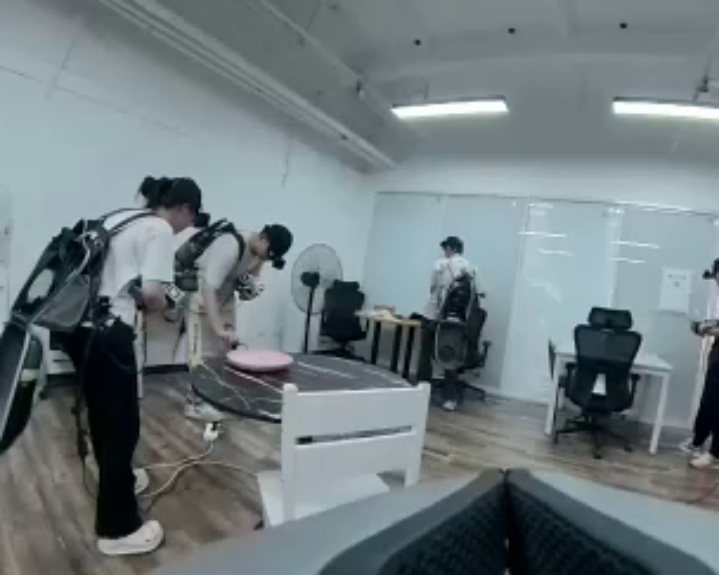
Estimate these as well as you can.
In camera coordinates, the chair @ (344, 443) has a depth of 0.84 meters.
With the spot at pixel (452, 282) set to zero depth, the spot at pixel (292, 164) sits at 1.02 meters.
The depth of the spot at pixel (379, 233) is 4.92 meters.
